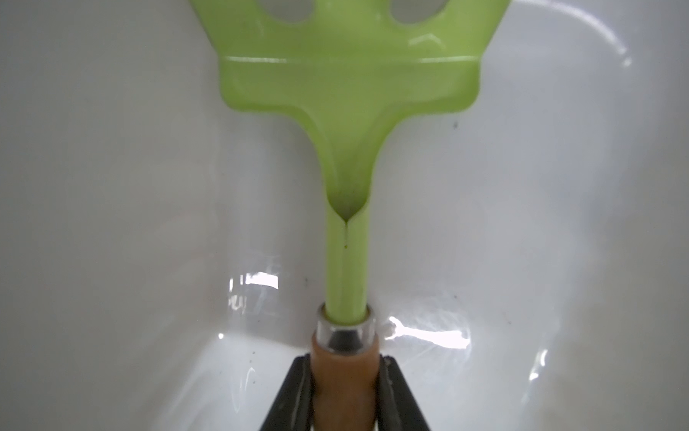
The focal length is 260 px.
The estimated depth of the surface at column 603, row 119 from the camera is 83 millimetres.
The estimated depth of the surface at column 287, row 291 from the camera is 102 millimetres.
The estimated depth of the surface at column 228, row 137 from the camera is 85 millimetres.
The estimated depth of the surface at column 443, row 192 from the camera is 91 millimetres.
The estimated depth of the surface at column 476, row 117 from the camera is 83 millimetres.
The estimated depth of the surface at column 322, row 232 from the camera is 96 millimetres.
